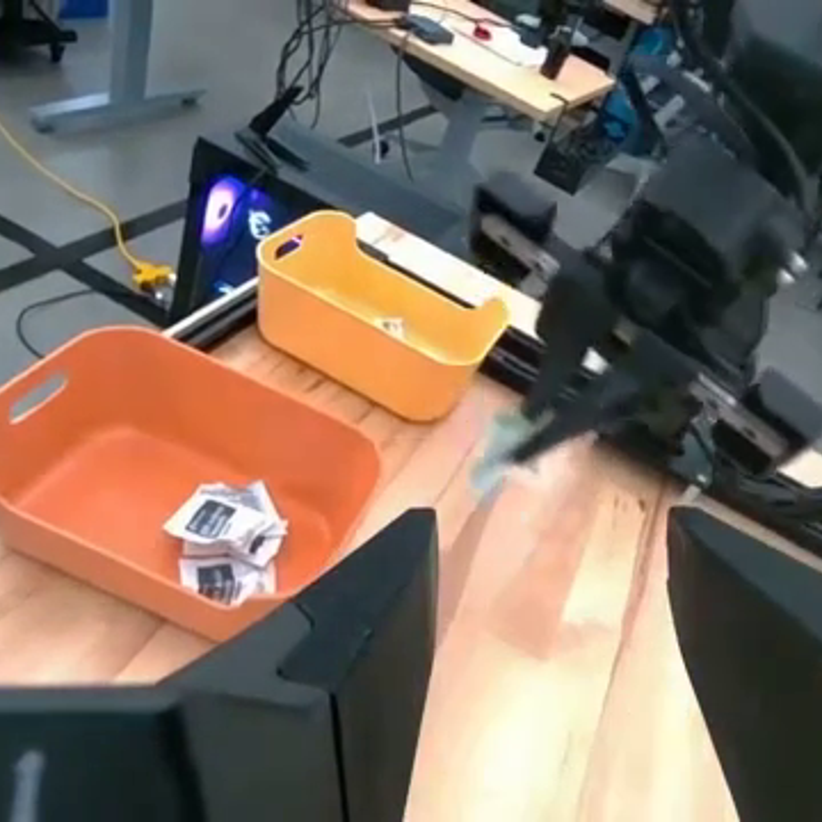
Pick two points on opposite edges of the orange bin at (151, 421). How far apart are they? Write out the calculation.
Real size ≈ 15.2 cm
Edges: (105, 587), (214, 361)
Size in pixels = √((214 − 105)² + (587 − 361)²) = 251 px
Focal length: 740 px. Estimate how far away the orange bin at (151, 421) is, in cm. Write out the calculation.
Distance = focal length × real size / size in pixels = 740 × 15.2 / 251 = 44.8 cm
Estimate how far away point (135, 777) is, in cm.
3.4
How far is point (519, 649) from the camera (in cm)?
49.1
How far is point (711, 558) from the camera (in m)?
0.088
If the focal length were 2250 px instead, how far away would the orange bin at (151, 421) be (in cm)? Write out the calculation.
Distance = focal length × real size / size in pixels = 2250 × 15.2 / 251 = 136.3 cm
